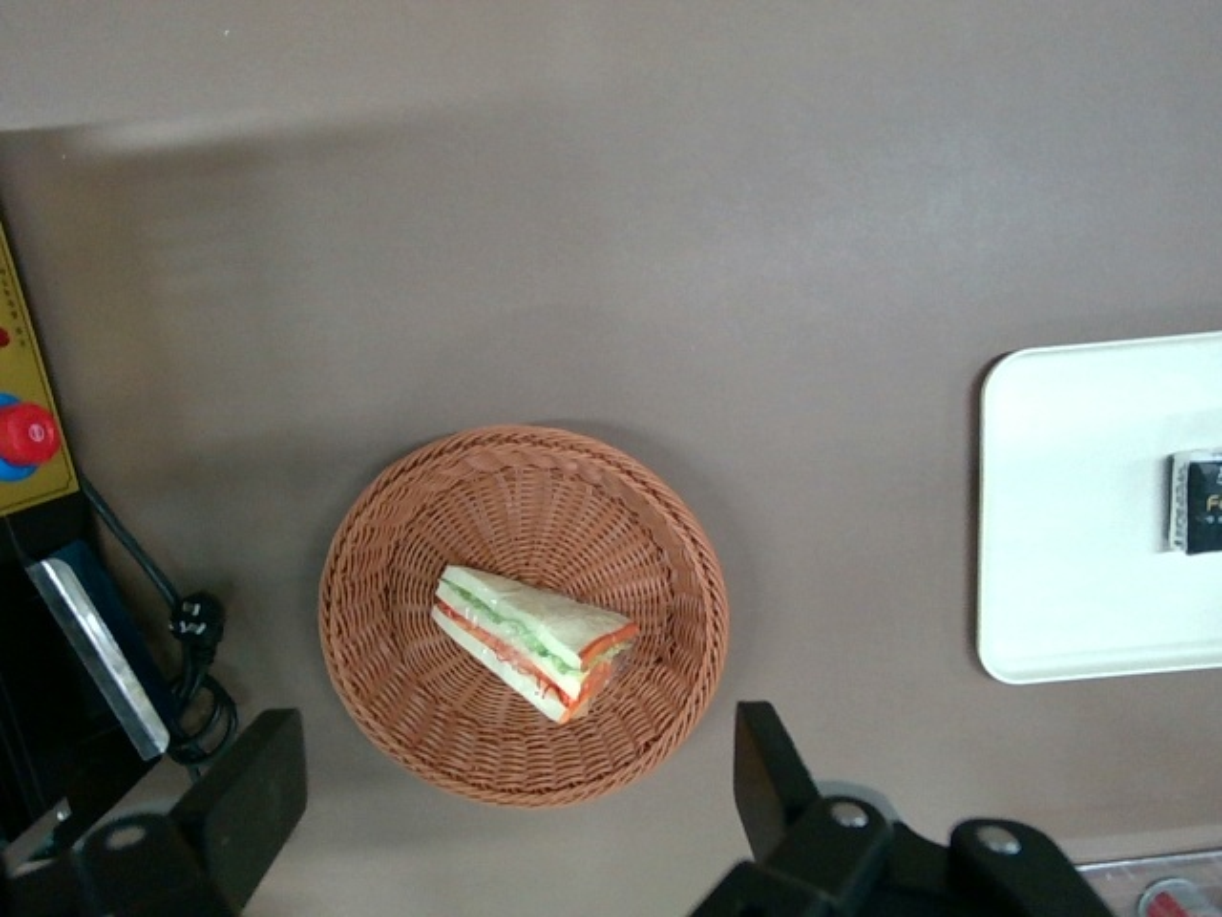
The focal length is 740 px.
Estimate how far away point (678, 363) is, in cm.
54.3
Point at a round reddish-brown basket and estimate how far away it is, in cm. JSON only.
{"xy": [400, 574], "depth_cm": 56.5}
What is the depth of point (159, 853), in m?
0.09
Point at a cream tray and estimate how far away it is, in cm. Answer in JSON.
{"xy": [1068, 516], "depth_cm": 56.6}
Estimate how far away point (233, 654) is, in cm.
59.1
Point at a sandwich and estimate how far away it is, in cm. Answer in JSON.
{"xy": [533, 639], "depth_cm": 48.9}
